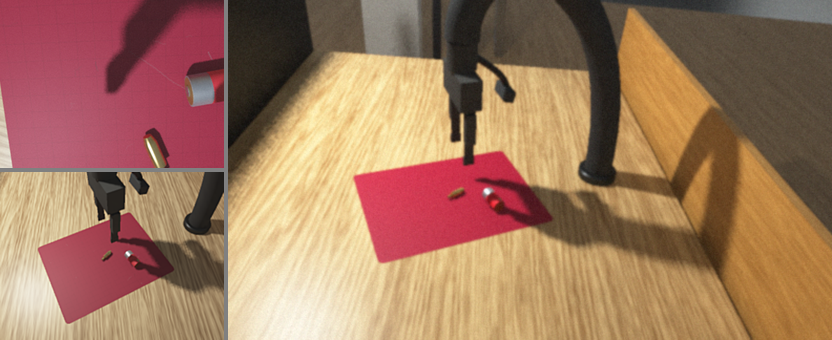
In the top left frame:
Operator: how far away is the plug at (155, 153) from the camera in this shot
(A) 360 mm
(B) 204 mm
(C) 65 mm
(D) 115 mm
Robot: B
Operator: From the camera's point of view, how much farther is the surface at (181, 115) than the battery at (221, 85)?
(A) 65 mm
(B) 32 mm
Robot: B
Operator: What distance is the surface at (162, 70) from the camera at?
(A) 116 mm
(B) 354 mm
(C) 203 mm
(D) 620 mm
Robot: C
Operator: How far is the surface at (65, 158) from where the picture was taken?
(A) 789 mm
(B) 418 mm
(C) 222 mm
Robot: C
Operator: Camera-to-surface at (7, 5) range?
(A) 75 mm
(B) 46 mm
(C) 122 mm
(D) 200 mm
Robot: D
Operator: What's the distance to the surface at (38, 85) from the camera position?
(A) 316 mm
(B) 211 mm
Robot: B
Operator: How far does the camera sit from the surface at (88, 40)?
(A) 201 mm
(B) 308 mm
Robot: A
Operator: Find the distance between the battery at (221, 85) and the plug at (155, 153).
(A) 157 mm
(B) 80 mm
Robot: B
